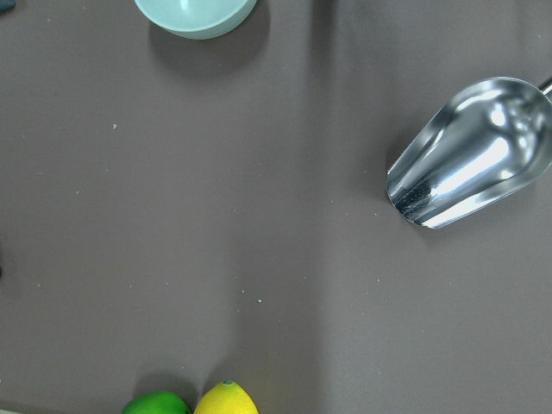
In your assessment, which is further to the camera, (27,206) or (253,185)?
(27,206)

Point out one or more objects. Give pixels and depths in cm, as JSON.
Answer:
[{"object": "metal scoop", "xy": [470, 155], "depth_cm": 35.2}]

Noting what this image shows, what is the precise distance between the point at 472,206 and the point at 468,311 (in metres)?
0.10

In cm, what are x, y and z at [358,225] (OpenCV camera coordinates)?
(7.9, 1.9, 39.0)

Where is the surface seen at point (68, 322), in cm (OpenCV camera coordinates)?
(-22.8, 12.7, 43.5)

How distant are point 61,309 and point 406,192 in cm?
38.4

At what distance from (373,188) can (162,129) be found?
0.759 feet

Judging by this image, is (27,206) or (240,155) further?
(27,206)

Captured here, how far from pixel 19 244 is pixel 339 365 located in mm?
375

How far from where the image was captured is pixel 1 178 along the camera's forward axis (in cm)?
46.1

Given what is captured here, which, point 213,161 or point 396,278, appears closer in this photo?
point 396,278

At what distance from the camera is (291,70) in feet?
1.35

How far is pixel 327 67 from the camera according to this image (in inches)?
15.92

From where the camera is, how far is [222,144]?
0.42 metres

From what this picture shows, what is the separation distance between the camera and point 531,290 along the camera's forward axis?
361mm

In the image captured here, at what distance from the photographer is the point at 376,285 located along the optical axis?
384mm

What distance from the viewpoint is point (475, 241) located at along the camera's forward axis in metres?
0.37

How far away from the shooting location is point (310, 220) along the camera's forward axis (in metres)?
0.40
